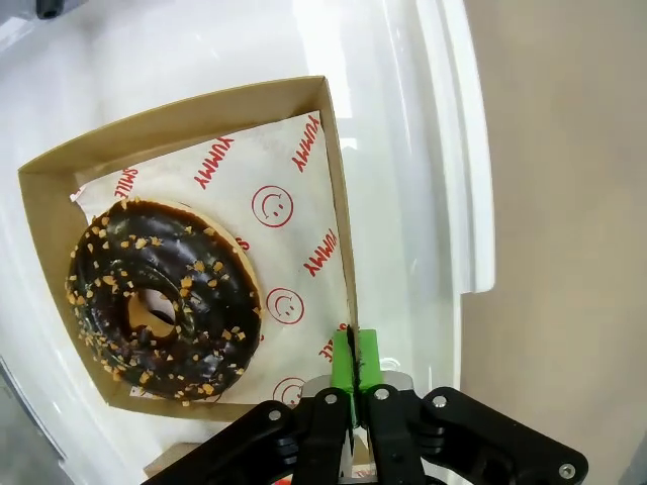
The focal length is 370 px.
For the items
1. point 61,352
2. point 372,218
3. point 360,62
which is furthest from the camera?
point 61,352

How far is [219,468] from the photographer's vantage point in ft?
0.254

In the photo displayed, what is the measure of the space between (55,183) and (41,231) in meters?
0.024

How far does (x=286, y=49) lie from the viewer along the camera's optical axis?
0.428 feet

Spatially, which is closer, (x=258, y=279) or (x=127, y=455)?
(x=258, y=279)

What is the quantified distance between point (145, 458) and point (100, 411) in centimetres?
4.8

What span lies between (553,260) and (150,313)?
0.206 metres

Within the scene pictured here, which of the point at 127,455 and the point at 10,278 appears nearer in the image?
the point at 10,278

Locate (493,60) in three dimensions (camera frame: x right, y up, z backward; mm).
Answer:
(80, 87, -141)

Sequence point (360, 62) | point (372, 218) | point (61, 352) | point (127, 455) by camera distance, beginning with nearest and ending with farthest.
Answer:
1. point (360, 62)
2. point (372, 218)
3. point (61, 352)
4. point (127, 455)

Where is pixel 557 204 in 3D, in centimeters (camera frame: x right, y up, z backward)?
(12.3, 2.2, -16.3)

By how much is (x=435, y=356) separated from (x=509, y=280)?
56mm

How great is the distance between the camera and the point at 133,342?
0.476ft

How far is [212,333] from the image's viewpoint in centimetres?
14.2

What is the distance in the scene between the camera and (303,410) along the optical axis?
3.97 inches

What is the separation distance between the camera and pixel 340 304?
0.160m

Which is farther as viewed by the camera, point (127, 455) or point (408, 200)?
point (127, 455)

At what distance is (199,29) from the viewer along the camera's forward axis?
0.125 m

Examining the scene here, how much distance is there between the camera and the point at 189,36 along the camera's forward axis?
12.5cm

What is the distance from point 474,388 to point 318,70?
0.191m

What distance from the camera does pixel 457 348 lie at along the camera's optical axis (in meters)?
0.172

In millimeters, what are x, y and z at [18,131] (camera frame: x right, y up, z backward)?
(-155, 59, -134)

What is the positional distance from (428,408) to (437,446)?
0.013 metres
